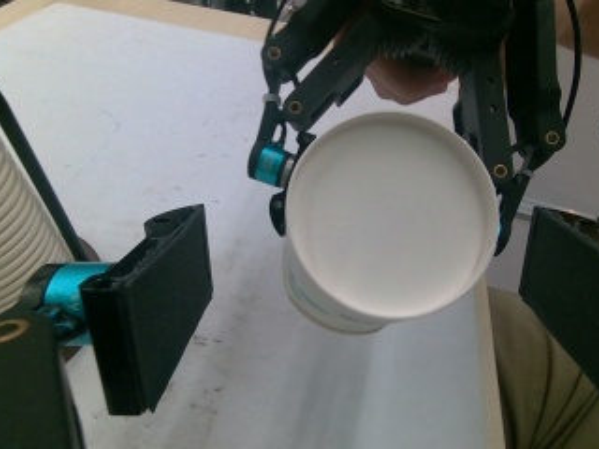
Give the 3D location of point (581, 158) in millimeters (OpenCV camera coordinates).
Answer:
(956, -226, 1303)

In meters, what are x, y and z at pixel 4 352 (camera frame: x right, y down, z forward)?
(-0.042, 0.018, 0.061)

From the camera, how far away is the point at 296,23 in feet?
0.50

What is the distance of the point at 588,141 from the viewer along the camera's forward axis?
137.9cm

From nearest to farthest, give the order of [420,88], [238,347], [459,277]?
[459,277], [420,88], [238,347]

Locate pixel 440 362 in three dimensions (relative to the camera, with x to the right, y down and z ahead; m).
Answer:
(0.083, 0.081, 0.233)

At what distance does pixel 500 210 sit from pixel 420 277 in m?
0.06

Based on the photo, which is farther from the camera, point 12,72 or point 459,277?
point 12,72

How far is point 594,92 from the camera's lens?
165.0 cm

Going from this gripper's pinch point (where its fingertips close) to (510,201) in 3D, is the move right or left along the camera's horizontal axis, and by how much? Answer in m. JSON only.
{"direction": "right", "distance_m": 0.063}

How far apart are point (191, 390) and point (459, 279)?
0.16m

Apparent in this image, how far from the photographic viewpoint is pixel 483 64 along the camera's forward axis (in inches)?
5.67

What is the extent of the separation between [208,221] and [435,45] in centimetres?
19.7

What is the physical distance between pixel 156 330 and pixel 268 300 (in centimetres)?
17.8

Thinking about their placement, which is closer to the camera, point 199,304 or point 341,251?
point 199,304

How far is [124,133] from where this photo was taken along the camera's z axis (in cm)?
35.6

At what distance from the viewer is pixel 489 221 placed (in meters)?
0.12

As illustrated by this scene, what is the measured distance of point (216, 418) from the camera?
20.7 centimetres

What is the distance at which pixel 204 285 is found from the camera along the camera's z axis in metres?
0.10

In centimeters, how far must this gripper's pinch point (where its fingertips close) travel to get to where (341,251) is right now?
0.9

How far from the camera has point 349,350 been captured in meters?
0.23

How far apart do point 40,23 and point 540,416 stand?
0.64 m

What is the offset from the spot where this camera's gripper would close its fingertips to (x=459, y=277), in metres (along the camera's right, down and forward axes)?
(0.030, 0.009, 0.006)

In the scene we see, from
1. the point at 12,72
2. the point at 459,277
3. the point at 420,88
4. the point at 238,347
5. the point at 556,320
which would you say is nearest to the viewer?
the point at 556,320

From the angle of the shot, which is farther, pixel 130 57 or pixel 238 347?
pixel 130 57

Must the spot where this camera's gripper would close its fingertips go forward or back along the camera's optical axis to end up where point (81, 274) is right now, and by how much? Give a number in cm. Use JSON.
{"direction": "back", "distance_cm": 3.2}

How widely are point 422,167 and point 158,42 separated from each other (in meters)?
0.45
